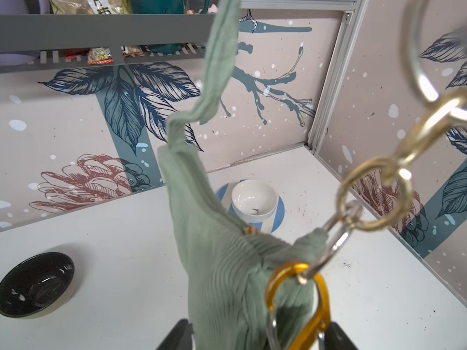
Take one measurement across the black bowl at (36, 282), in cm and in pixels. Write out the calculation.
Physical size ≈ 9.2 cm
Edges: (20, 263), (48, 305)
Apparent size = √((48 - 20)² + (305 - 263)²) = 50 px
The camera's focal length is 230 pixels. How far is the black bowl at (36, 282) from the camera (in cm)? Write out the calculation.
Depth = focal length · physical size / apparent size = 230 · 9.2 / 50 = 42.3 cm
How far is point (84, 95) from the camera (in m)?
0.50
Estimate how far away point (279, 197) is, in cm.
68.0
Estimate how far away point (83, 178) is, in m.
0.60
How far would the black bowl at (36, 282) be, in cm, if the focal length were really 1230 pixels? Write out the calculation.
Depth = focal length · physical size / apparent size = 1230 · 9.2 / 50 = 226.3 cm
